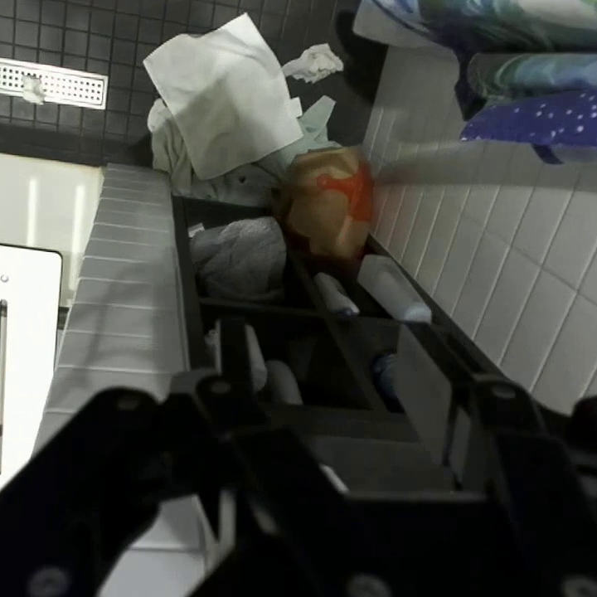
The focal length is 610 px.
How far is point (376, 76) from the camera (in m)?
1.436
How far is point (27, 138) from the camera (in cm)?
142.6
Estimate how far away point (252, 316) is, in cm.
91.9
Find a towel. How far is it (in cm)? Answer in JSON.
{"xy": [215, 75], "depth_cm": 136.6}
